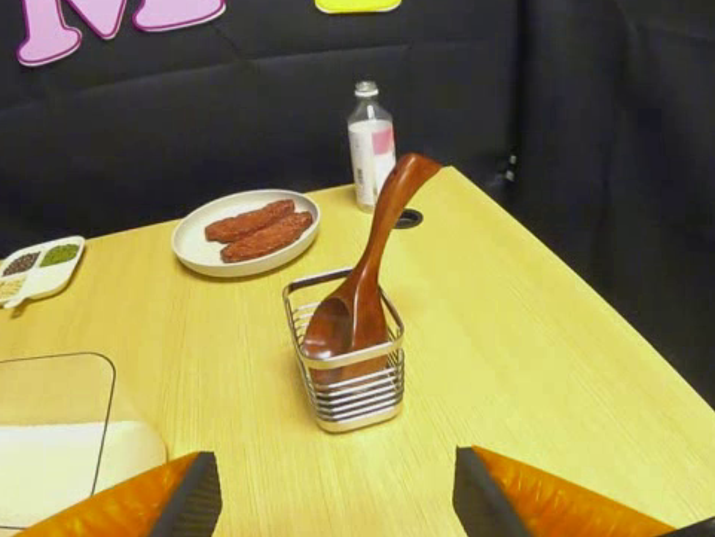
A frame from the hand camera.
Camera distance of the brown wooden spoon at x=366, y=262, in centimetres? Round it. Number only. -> 34
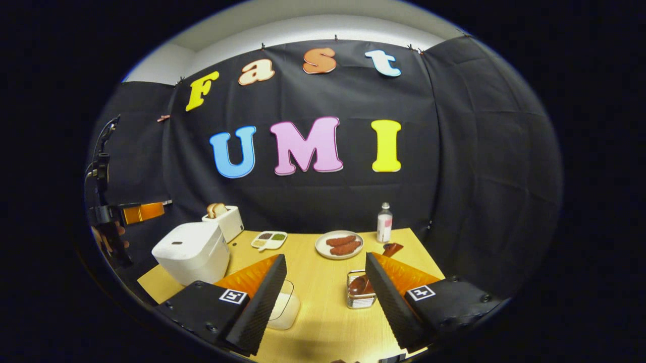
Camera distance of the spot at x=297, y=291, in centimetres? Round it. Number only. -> 41
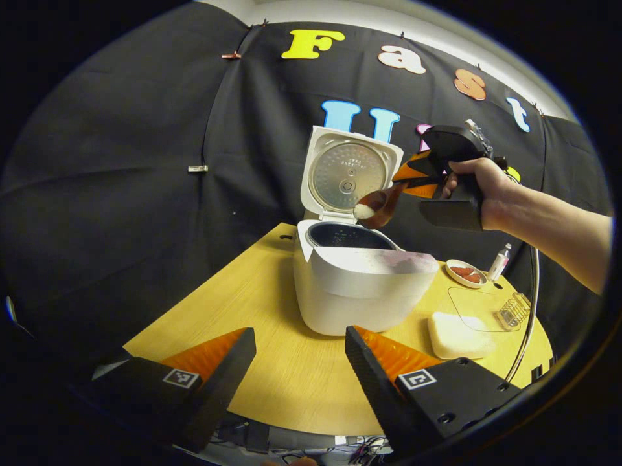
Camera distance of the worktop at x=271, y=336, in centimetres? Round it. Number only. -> 32
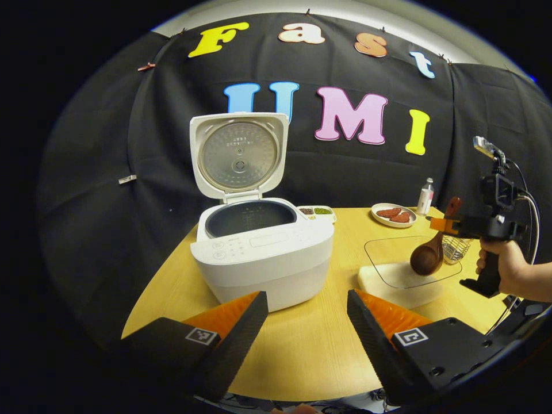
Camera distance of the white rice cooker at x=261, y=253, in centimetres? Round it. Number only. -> 24
